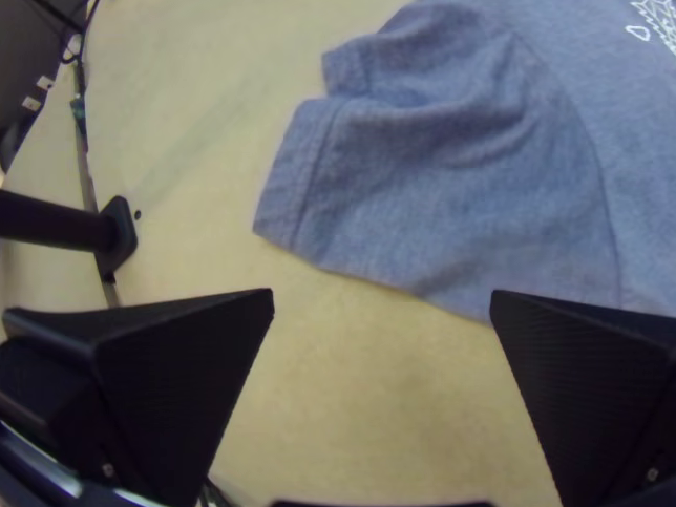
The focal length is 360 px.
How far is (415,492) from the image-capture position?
16.1 cm

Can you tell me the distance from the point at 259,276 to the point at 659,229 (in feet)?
0.702

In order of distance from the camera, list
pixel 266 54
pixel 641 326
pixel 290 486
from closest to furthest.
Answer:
pixel 641 326
pixel 290 486
pixel 266 54

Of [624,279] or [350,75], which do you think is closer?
[624,279]

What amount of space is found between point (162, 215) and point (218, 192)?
50 mm

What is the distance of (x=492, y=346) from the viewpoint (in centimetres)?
15.5

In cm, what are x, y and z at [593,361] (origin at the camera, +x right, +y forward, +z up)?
(4.8, 5.5, -2.3)

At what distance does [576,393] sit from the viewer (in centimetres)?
6.0

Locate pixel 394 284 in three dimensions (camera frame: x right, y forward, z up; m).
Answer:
(0.026, 0.169, -0.015)

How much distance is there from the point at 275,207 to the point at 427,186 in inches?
2.95

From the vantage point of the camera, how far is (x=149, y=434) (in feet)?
0.186

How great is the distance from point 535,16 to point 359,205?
15.2 cm

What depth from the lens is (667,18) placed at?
0.392ft

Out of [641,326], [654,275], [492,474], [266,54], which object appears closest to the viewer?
[641,326]

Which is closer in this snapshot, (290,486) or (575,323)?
(575,323)

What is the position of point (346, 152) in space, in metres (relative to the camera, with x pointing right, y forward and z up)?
(0.004, 0.162, 0.046)

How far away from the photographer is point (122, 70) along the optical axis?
0.837 ft

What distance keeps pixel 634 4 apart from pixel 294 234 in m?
0.260

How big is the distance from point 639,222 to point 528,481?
0.147 meters

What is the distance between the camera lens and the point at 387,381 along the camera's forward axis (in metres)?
0.169

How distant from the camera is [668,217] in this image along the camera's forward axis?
0.126 metres

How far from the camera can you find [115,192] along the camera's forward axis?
240 mm
